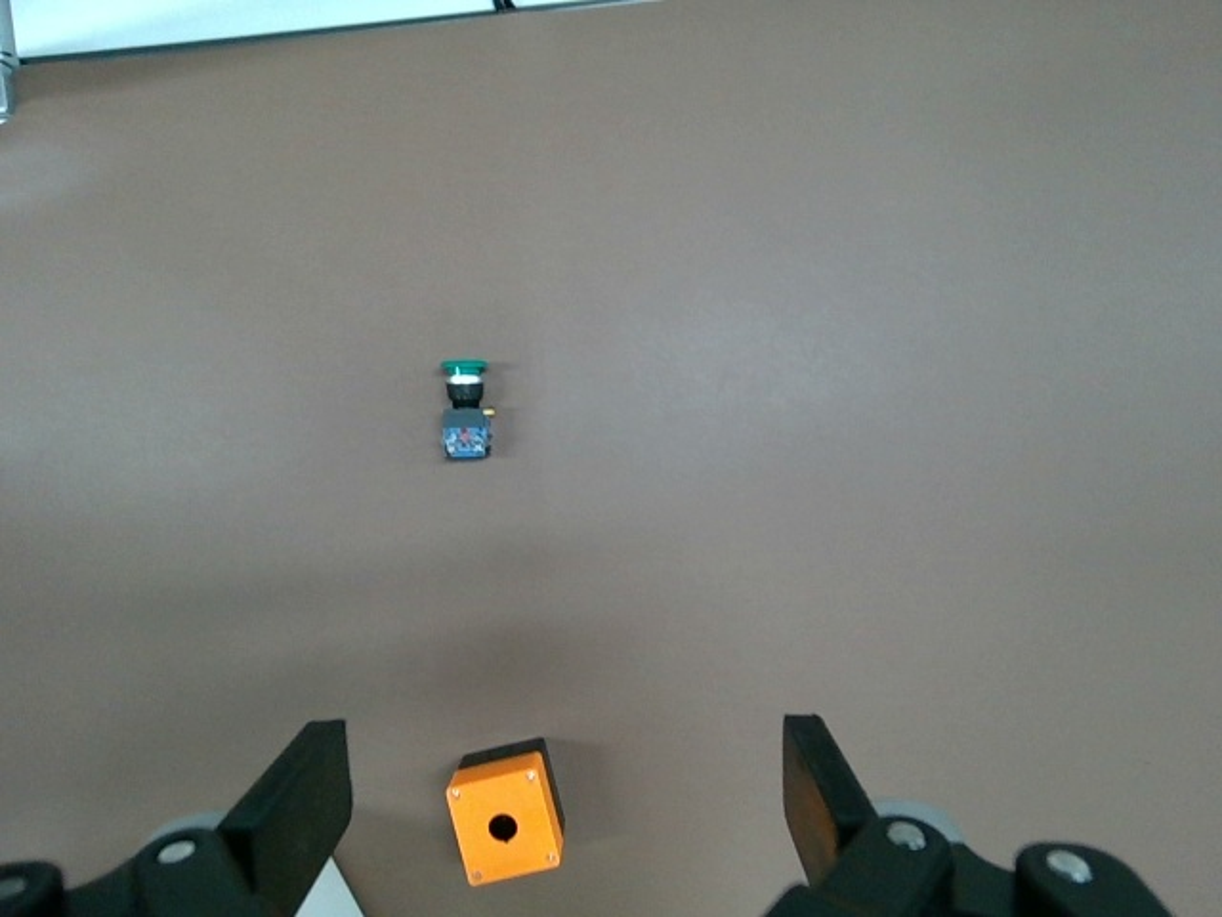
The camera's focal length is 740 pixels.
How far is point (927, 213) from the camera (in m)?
0.598
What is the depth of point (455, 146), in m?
0.600
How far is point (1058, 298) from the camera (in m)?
0.599
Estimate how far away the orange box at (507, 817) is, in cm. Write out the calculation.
Actual span ≈ 9.6 cm
Endpoints: (491, 749), (521, 875)
Span in the image = √((521 - 491)² + (875 - 749)²) = 130 px
Distance from the camera = focal length × actual span / span in the image = 740 × 9.6 / 130 = 54.6 cm
